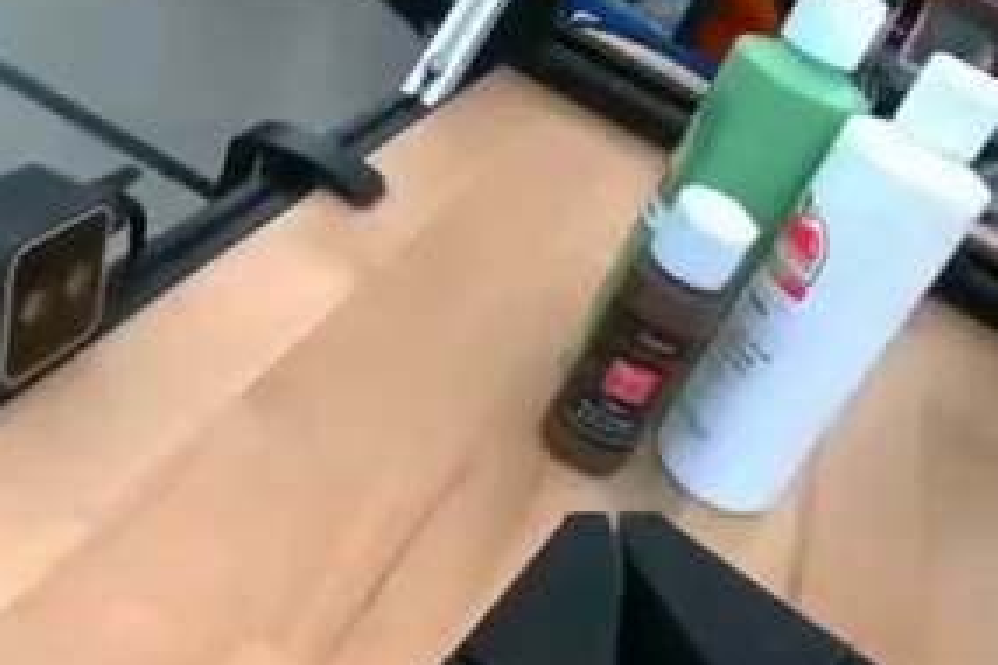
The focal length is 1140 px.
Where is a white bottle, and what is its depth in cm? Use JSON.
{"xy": [894, 201], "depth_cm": 34.3}
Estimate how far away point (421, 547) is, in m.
0.324
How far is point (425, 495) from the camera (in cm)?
34.2
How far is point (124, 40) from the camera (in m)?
2.405
